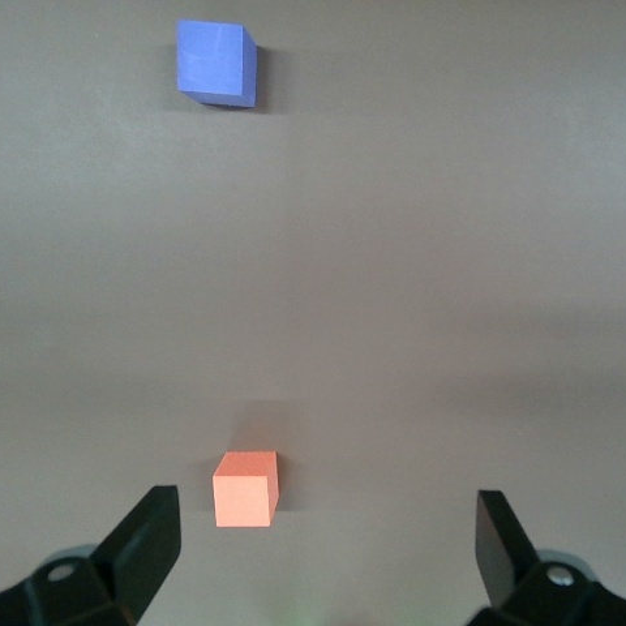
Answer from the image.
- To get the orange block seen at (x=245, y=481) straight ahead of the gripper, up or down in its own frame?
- Down.
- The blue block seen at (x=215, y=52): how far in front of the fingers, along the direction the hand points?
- 32.6 cm.
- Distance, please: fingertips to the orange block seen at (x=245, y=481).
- 42.7 cm.
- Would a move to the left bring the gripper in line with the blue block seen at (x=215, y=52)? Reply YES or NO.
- YES.
